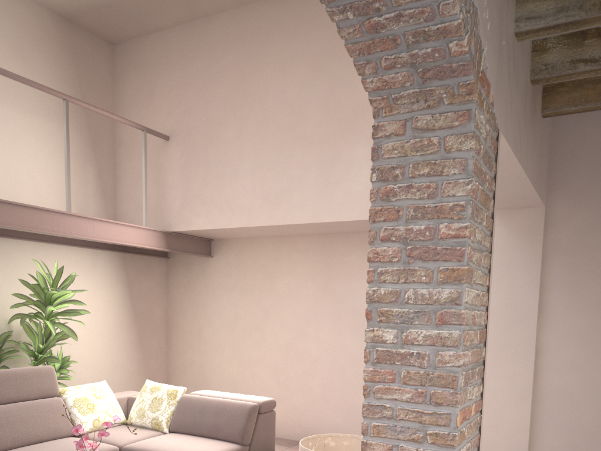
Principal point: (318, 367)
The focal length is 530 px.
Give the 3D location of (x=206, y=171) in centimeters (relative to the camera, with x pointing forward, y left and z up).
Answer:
(534, 112, 197)

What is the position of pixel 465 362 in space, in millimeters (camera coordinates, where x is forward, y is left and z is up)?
(2011, -554, 22)

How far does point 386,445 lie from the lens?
214 cm

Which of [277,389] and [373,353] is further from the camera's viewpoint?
[277,389]

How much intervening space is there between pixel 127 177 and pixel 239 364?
2404mm

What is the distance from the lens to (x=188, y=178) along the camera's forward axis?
546 centimetres

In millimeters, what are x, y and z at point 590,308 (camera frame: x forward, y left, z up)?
(3817, -1953, 424)

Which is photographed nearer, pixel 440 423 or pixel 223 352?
pixel 440 423

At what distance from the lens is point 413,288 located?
204 cm

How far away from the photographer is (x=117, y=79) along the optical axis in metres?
5.81

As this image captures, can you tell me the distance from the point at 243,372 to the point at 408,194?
14.4 ft

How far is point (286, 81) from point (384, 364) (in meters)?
3.78

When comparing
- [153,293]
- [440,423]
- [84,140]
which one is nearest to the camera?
[440,423]

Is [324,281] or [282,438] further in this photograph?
[282,438]

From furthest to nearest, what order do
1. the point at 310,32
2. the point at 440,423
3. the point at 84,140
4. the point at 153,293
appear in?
the point at 153,293
the point at 84,140
the point at 310,32
the point at 440,423

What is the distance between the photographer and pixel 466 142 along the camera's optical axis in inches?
74.6

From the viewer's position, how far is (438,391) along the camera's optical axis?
2.02m

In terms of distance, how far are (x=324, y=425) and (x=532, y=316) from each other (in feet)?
8.40

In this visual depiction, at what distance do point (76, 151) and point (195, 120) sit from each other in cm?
130

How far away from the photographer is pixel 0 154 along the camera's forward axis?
483 centimetres

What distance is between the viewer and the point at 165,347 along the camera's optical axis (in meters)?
6.69

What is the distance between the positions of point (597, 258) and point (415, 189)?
7.87 ft

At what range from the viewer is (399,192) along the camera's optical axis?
2026 mm
